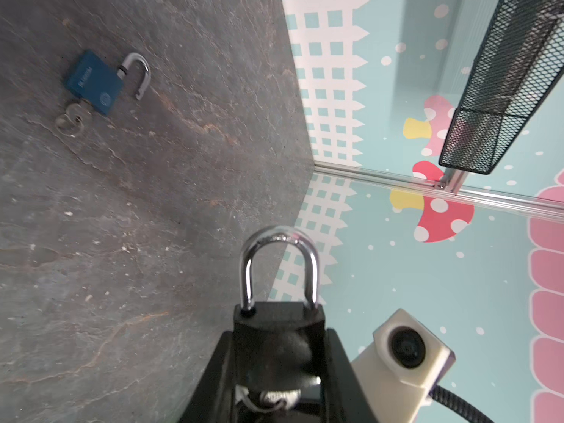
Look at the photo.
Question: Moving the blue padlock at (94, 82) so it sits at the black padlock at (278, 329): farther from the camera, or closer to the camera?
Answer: closer

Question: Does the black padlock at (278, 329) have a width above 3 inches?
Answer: No

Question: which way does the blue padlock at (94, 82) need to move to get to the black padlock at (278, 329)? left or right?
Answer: right

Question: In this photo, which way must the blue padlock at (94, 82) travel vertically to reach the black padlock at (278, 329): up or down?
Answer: down

